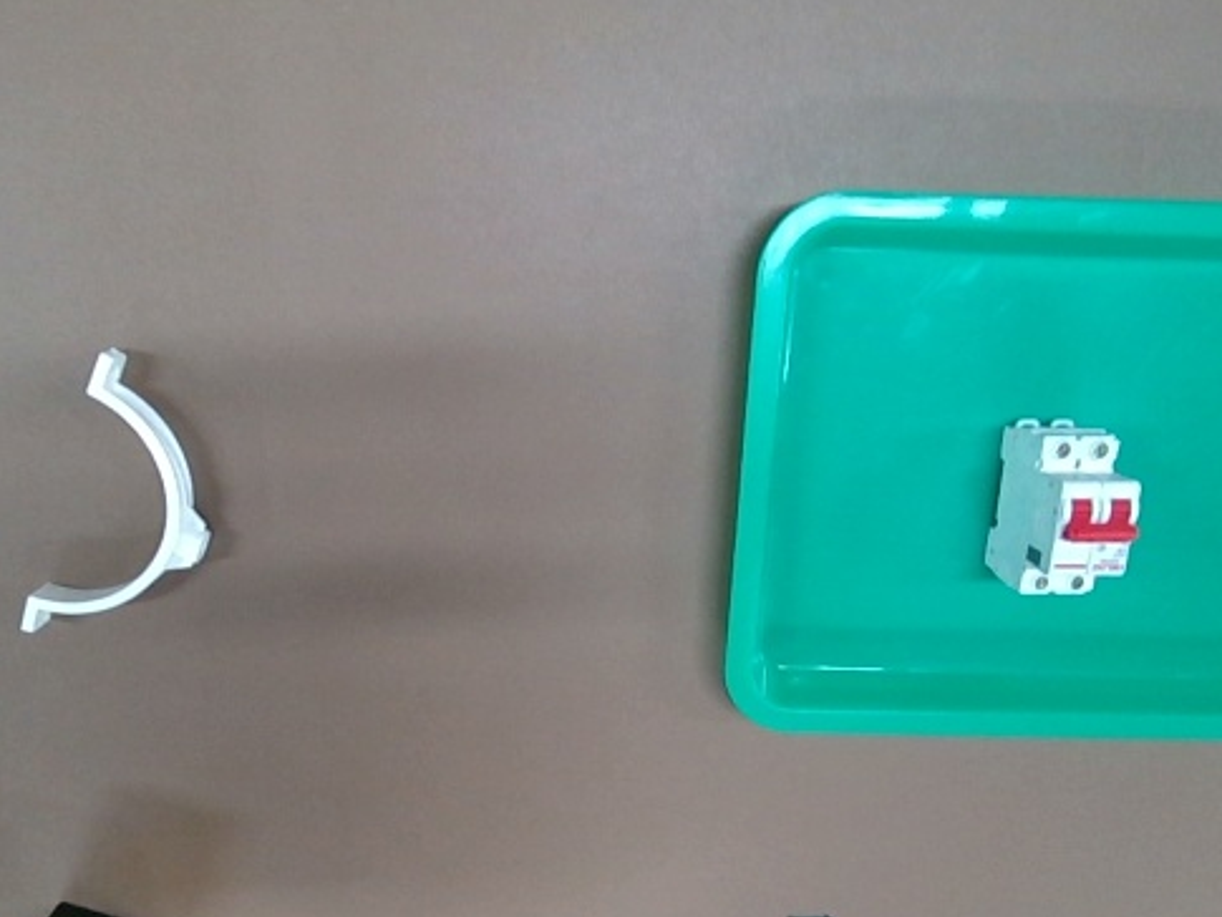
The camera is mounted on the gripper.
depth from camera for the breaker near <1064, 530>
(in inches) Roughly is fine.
17 inches.
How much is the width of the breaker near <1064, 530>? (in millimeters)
64 millimeters.
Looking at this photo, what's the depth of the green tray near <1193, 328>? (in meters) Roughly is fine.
0.47 meters.
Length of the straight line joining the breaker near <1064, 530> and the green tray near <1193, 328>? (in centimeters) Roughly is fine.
14 centimeters.
